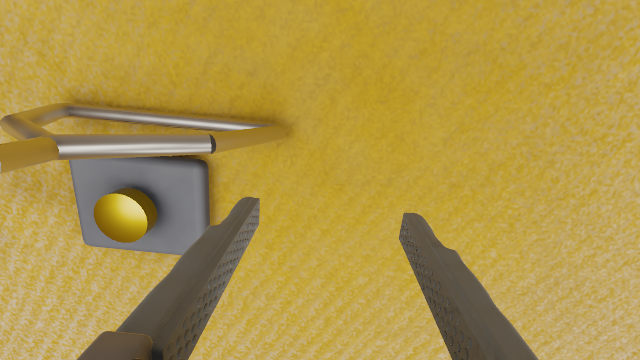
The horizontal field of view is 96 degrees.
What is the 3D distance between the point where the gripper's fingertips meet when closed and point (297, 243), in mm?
204

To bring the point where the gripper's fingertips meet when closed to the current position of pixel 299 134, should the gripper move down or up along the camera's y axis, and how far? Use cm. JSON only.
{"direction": "up", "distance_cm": 7.2}

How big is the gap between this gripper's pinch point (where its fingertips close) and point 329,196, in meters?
0.17

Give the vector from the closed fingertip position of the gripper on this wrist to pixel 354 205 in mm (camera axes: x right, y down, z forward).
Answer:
(35, 8, 175)

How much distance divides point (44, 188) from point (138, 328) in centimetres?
39.8

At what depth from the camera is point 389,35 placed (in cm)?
28.6

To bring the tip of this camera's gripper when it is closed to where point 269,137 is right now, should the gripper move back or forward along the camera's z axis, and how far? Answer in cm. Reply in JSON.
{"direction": "forward", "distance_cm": 10.7}

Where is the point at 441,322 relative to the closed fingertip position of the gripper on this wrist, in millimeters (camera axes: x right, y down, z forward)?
(37, 28, -65)

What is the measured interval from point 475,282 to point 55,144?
229 millimetres

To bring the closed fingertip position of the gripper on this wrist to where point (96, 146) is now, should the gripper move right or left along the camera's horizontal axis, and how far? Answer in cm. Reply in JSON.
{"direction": "left", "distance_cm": 14.5}

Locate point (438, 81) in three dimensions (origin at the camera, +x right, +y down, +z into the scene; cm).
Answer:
(12.1, -10.1, 29.7)

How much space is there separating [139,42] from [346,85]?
0.708 ft

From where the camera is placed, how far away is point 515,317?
382 mm

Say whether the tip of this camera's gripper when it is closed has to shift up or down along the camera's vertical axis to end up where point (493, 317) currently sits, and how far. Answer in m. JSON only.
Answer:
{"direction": "down", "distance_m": 0.020}

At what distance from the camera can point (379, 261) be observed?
1.192 ft

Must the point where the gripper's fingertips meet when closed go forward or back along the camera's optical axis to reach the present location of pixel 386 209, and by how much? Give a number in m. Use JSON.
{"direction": "forward", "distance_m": 0.175}

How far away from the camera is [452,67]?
29.2 cm

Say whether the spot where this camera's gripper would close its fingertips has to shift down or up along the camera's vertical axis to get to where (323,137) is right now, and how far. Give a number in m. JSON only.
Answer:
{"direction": "up", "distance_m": 0.069}

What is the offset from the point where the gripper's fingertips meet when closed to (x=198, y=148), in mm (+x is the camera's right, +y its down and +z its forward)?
(-95, -45, 45)

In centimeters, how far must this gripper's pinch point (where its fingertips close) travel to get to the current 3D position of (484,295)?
8.6
